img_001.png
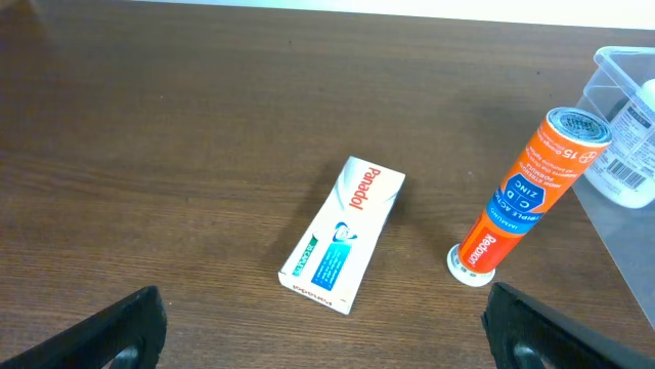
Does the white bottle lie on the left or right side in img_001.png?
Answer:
right
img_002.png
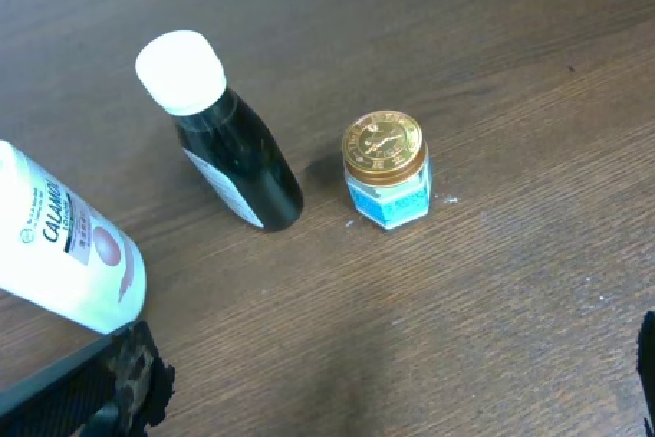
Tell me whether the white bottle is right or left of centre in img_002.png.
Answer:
left
